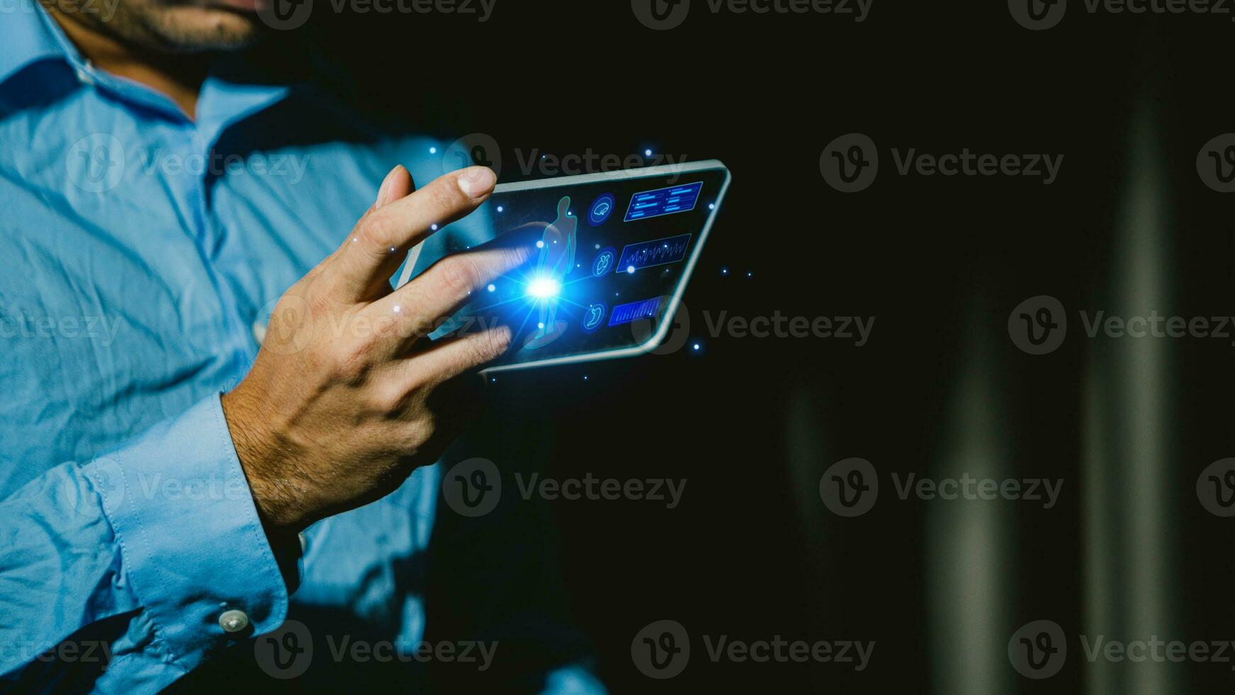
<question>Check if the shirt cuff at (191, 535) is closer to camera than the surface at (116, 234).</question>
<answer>yes</answer>
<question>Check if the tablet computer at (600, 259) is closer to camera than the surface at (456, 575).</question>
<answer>yes</answer>
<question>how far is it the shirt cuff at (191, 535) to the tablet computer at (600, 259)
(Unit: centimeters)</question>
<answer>About 20.7 centimeters, straight-line.</answer>
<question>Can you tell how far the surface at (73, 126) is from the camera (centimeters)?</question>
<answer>Depth: 53.8 centimeters.</answer>
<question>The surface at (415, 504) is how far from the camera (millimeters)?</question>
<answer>The surface at (415, 504) sits about 580 millimeters away.</answer>
